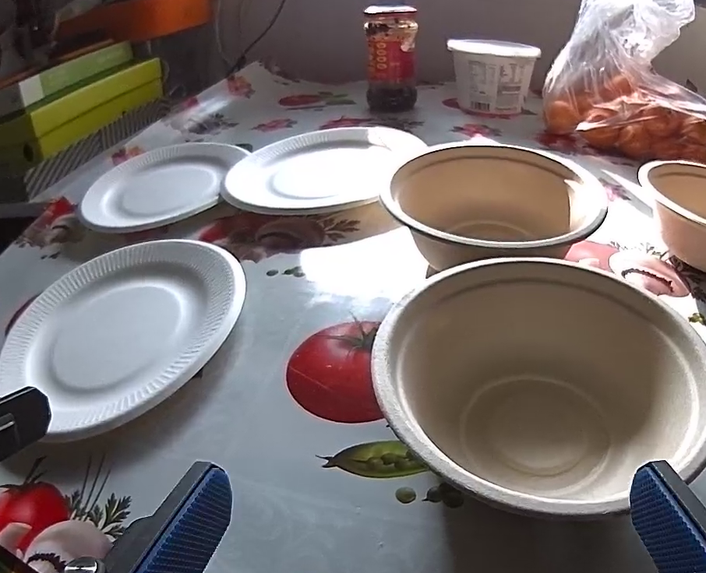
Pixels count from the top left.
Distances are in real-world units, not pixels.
dist the point at (x=523, y=117) to the point at (x=167, y=325) - 0.50 m
dist the point at (x=53, y=239) to the point at (x=471, y=552) - 0.44 m
dist the point at (x=104, y=199) to the point at (x=238, y=8) - 0.56 m
the point at (x=238, y=8) compared to the point at (x=104, y=199), nearer - the point at (x=104, y=199)
the point at (x=471, y=552) z-depth - 0.15 m
